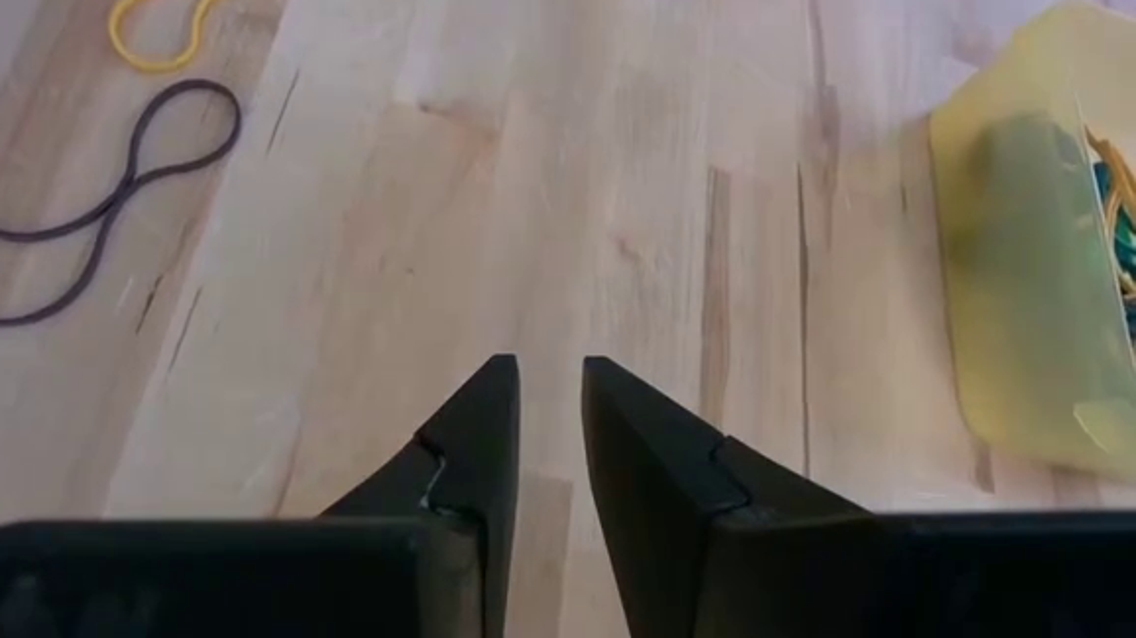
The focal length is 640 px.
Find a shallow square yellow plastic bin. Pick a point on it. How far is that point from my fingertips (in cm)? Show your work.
Where the fingertips would meet: at (565, 390), depth ≈ 10.9 cm
Shallow square yellow plastic bin: at (1042, 346), depth ≈ 22.8 cm
Forward = object depth - fingertip depth = 22.8 - 10.9 = 11.9 cm
Right of the fingertips ≈ 18.4 cm
Down from the fingertips ≈ 0.5 cm
Total distance = sqrt(forward^2 + right^2 + down^2) = sqrt(11.9^2 + 18.4^2 + 0.5^2) = 21.9 cm
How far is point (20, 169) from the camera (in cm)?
19.5
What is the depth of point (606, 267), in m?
0.237
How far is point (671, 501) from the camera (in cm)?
7.0
